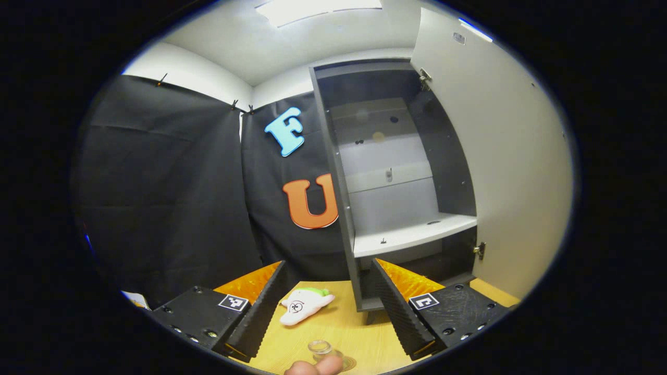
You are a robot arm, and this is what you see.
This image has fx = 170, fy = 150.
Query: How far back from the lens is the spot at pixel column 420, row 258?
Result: Approximately 530 millimeters.
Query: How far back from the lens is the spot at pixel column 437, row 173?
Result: Approximately 504 millimeters.
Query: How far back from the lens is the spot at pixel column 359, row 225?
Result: Approximately 580 millimeters.
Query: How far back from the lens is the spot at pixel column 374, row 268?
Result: Approximately 129 millimeters.
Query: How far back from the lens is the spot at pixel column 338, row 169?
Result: Approximately 384 millimeters.
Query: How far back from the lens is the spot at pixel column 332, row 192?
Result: Approximately 779 millimeters.
